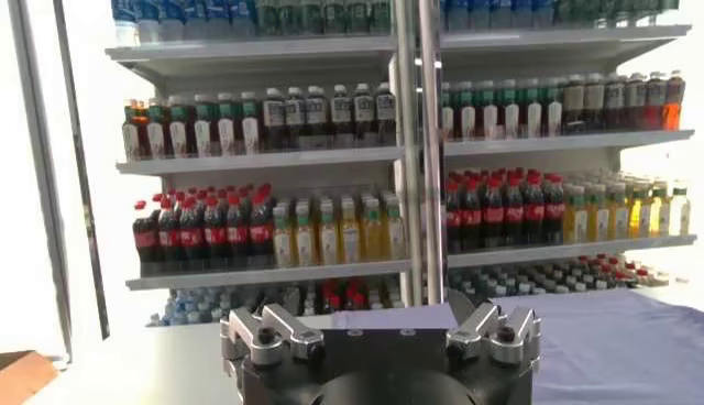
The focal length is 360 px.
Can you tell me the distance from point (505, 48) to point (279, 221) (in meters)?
0.93

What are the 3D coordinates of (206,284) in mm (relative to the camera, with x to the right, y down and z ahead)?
(-453, 236, 1125)

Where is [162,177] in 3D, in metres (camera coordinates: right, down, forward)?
(-0.756, -0.122, 1.439)

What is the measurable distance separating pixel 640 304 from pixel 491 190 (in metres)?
0.62

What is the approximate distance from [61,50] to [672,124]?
187.6 centimetres

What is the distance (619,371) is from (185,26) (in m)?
1.30

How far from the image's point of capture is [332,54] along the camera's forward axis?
1.17 metres

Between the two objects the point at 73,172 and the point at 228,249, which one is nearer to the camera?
the point at 228,249

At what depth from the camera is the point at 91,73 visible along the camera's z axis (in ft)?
5.11

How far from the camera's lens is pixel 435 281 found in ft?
3.47

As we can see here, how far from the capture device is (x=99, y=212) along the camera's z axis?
161.7 centimetres

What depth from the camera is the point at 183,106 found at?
1.13m

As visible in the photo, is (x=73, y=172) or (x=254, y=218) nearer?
(x=254, y=218)

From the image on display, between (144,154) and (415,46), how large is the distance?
896 millimetres

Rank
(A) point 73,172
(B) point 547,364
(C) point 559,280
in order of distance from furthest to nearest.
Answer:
(A) point 73,172 → (C) point 559,280 → (B) point 547,364

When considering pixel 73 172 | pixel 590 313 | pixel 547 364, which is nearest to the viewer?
pixel 547 364

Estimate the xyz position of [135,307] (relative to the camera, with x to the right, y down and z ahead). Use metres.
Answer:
(-0.960, 0.440, 1.600)

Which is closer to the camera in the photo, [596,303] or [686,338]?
[686,338]

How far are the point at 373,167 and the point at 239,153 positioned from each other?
557 millimetres

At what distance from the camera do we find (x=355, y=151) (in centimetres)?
111.5

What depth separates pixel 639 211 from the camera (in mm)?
1198

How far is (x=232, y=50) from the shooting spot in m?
1.10

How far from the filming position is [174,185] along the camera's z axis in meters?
1.45
